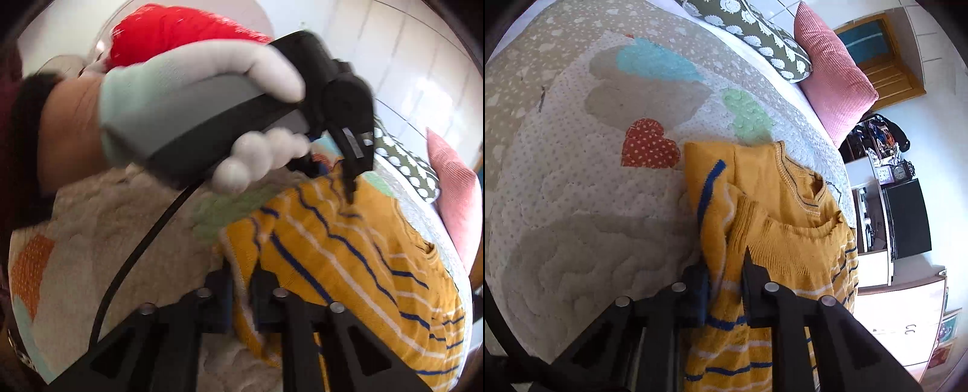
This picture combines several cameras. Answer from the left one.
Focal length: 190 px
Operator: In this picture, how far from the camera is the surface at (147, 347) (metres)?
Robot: It's about 0.046 metres away.
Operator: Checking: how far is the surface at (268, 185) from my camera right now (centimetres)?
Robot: Its depth is about 19.6 centimetres.
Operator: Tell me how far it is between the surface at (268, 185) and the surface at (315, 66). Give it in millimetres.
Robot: Somewhere around 132 millimetres.
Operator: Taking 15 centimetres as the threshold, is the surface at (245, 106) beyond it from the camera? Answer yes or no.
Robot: no
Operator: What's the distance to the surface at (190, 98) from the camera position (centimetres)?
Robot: I'd estimate 5.5 centimetres.
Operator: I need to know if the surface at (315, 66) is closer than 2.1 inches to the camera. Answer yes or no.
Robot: no
